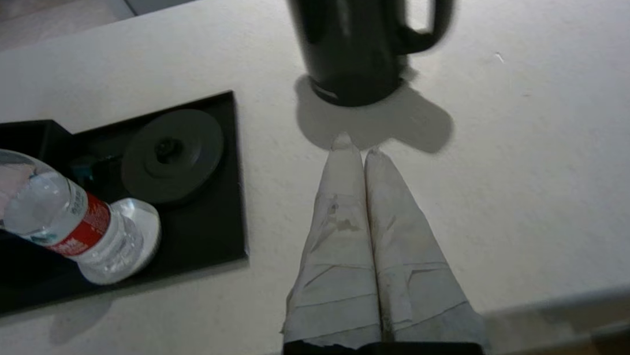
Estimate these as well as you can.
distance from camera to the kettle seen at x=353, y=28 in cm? 36cm
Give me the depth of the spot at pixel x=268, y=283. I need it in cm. 38cm
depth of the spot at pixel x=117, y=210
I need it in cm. 44cm
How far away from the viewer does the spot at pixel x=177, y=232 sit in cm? 44cm
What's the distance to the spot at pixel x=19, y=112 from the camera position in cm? 62cm
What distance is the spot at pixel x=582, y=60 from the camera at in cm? 43cm
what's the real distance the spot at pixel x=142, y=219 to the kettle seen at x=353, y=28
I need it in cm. 30cm
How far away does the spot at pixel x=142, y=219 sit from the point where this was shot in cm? 42cm
